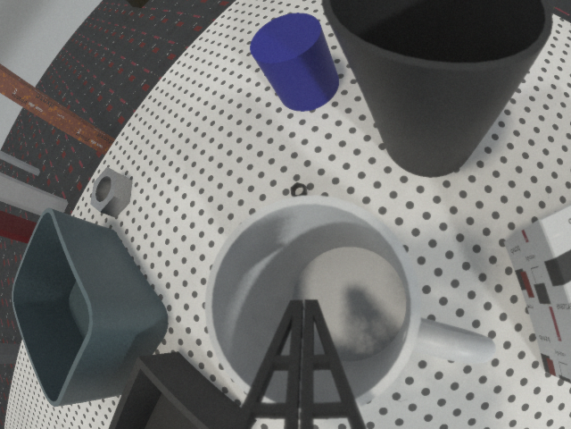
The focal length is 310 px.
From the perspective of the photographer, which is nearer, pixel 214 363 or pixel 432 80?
pixel 432 80

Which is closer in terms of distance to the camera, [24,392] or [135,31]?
[24,392]

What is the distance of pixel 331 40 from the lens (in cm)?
23.3

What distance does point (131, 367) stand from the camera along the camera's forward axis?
0.658 feet

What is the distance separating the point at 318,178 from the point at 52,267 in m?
0.26

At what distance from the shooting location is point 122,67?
1.95 meters

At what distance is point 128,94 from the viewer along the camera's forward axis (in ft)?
5.84

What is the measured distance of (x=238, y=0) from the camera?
30.1 centimetres

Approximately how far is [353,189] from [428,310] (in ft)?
0.29

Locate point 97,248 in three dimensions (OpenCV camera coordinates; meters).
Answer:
(-0.148, 0.026, 0.213)

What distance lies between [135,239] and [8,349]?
2.09 metres

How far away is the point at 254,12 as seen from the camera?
28.2 centimetres

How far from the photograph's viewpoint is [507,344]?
0.13 metres

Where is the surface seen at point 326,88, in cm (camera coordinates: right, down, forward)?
(2.7, -8.8, 20.3)

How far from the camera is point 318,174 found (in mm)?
203

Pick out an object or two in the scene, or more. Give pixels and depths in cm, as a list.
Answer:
- nut (296,187): 20.4 cm
- cylinder (296,61): 17.1 cm
- cup (432,94): 8.7 cm
- mug (344,288): 17.3 cm
- bin (64,314): 25.1 cm

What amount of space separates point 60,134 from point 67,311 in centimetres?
258.0

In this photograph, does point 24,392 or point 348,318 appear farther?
point 24,392
